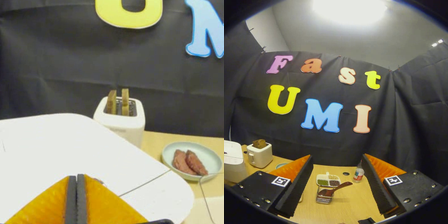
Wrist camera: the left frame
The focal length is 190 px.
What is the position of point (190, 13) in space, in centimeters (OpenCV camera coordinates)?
(36.5, -45.6, 61.8)

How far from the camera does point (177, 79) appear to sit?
2.367ft

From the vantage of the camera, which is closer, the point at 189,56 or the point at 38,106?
the point at 189,56

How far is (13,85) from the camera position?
856mm

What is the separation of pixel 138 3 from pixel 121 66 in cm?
33.3

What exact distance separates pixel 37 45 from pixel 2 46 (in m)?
0.244

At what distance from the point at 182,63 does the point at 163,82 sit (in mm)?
124

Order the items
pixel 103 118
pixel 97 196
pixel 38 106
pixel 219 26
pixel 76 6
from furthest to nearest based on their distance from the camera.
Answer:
pixel 38 106 → pixel 76 6 → pixel 219 26 → pixel 103 118 → pixel 97 196

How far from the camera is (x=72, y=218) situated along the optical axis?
0.298ft

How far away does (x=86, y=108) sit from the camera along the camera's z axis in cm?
82.0

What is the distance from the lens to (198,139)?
0.733m

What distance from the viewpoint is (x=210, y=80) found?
689 millimetres

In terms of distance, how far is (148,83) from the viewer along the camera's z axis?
2.452 ft

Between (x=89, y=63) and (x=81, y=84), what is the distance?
0.116 m

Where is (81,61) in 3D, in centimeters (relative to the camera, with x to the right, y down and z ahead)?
(-12.7, -25.2, 75.9)

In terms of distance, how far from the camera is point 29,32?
2.469ft

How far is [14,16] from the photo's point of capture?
73.6cm

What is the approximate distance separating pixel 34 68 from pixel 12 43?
8.61 inches

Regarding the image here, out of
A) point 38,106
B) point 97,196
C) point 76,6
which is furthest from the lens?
point 38,106

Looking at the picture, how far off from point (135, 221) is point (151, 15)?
78.2 centimetres

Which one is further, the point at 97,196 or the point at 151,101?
the point at 151,101

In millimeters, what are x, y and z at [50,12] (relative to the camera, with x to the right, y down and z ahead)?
(-275, -545, 707)
